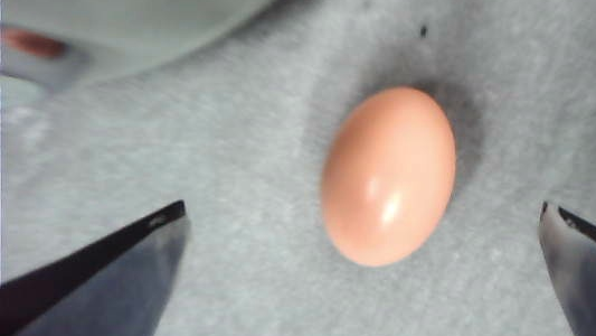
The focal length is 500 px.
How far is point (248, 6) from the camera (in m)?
0.17
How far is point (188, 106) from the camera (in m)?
0.20
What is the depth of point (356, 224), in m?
0.16
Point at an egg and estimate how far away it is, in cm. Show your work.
Position in the image: (390, 173)
Endpoints: (388, 89), (388, 263)
Size in the image = 263 − 89 = 174 px
Real size ≈ 5.8 cm
Depth = focal length × real size / size in the image = 500 × 5.8 / 174 = 16.7 cm
